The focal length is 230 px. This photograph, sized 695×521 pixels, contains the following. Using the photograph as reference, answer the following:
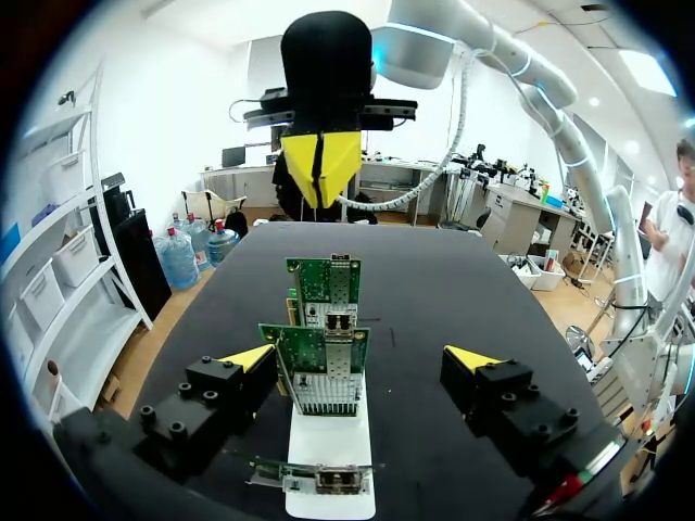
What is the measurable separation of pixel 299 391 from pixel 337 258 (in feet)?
0.37

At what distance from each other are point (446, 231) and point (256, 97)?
3049 millimetres

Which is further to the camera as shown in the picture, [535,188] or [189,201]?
[535,188]

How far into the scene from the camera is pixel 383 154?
258.9cm

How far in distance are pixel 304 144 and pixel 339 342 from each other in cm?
11.5

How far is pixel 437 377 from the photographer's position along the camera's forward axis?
0.25 metres

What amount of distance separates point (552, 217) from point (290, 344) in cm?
264.8

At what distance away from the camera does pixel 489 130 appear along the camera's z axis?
2272 millimetres

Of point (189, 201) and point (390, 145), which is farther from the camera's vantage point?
point (390, 145)

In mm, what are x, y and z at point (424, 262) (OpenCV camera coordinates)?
(145, -7, 492)

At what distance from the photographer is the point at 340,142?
0.11 m

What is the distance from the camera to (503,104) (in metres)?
2.04

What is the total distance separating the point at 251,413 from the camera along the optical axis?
67 millimetres

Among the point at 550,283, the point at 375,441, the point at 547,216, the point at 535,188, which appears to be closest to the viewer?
the point at 375,441

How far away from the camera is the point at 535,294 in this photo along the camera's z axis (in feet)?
5.28

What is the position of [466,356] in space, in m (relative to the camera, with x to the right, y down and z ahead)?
(0.048, 0.041, 0.088)

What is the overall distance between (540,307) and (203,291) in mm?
678

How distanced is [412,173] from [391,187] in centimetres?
35.3

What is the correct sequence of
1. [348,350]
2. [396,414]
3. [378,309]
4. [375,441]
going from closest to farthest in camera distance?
1. [348,350]
2. [375,441]
3. [396,414]
4. [378,309]

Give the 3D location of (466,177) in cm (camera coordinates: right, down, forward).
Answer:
(113.4, -92.4, 208.4)

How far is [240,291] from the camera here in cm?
37.0

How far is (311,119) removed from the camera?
0.13 m

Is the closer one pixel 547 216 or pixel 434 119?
pixel 547 216
